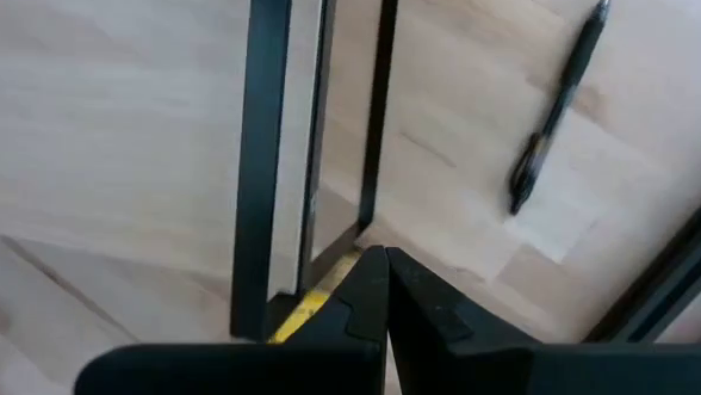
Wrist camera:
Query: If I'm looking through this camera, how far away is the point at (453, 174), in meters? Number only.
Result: 0.266
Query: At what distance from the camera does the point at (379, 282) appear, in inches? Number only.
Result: 3.1
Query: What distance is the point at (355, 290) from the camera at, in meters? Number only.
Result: 0.076
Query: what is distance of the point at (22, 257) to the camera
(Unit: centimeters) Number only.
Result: 35.4
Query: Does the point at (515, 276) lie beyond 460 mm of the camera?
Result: No
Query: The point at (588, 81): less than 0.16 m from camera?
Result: No
